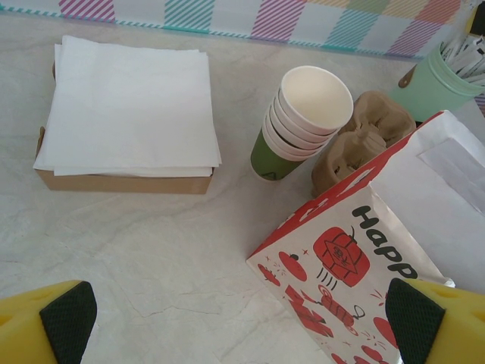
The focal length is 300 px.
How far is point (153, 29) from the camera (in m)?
0.55
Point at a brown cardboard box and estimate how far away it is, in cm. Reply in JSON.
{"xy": [88, 182], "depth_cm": 36.5}
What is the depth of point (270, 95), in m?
0.55
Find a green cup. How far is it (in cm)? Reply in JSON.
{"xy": [430, 89], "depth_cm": 48.8}
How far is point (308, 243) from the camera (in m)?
0.26
